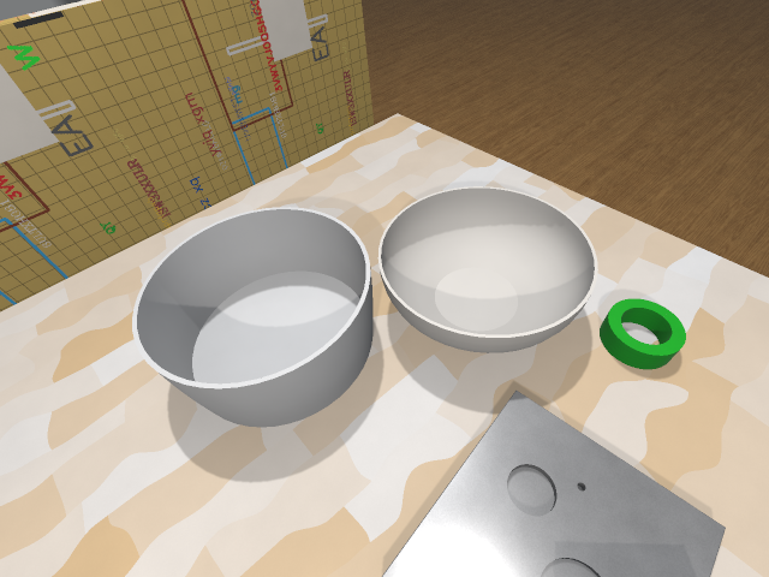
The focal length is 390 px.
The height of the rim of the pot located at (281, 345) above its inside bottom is 67 millimetres.
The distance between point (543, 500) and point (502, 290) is 160 millimetres.
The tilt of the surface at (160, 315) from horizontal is 86 deg.
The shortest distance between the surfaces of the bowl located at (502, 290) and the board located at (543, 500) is 26 millimetres.
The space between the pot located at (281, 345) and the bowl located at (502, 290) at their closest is 7 millimetres.
